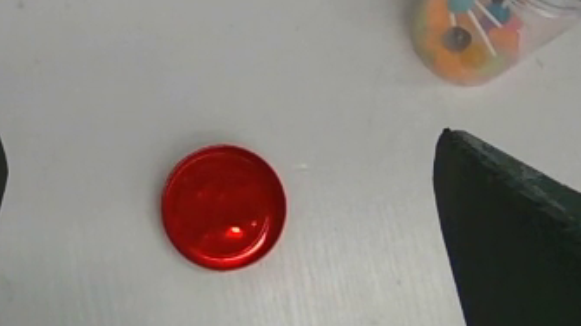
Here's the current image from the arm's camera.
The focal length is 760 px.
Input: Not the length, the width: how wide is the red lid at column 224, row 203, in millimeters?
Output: 65 mm
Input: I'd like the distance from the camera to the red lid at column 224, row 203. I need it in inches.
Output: 15.6 in
